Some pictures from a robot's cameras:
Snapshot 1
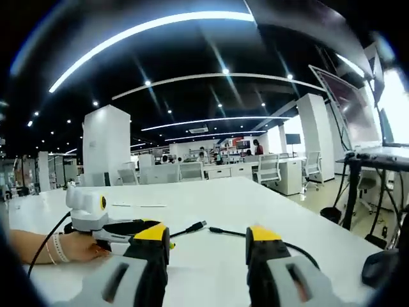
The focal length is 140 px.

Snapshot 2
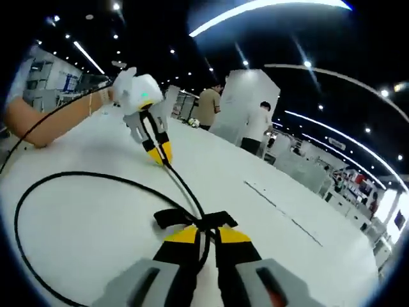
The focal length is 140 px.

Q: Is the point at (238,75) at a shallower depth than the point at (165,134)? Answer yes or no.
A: no
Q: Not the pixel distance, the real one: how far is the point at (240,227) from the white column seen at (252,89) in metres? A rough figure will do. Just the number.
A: 3.1
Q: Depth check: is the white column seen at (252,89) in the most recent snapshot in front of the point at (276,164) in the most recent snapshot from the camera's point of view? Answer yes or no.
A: no
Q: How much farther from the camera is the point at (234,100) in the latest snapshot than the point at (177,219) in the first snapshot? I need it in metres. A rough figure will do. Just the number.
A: 2.6
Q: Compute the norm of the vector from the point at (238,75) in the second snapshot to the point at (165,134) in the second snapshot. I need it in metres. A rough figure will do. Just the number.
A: 3.5
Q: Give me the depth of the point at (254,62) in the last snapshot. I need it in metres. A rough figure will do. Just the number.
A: 2.7
